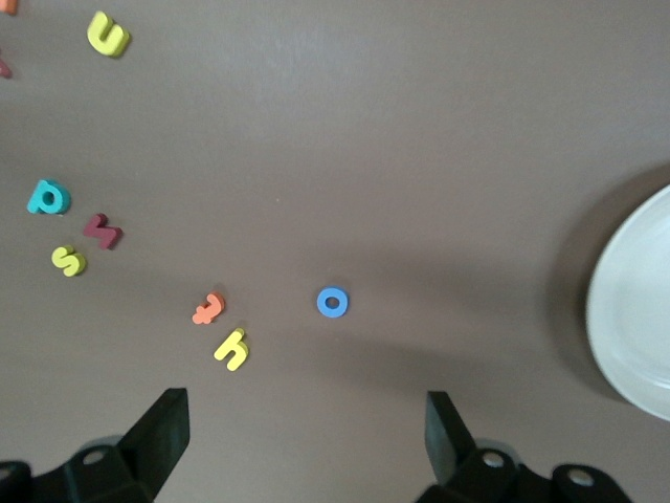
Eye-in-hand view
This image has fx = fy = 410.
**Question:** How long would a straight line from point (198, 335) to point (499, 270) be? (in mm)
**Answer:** ~257 millimeters

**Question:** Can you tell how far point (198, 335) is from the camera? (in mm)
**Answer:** ~352 millimeters

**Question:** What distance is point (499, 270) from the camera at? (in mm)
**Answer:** ~314 millimeters

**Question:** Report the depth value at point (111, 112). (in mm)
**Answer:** ~317 millimeters

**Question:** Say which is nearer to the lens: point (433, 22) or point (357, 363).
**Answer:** point (433, 22)

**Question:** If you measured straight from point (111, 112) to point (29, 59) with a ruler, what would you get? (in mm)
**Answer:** ~74 millimeters

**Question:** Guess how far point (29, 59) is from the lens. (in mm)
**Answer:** ~314 millimeters

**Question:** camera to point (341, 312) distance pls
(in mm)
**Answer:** ~327 millimeters

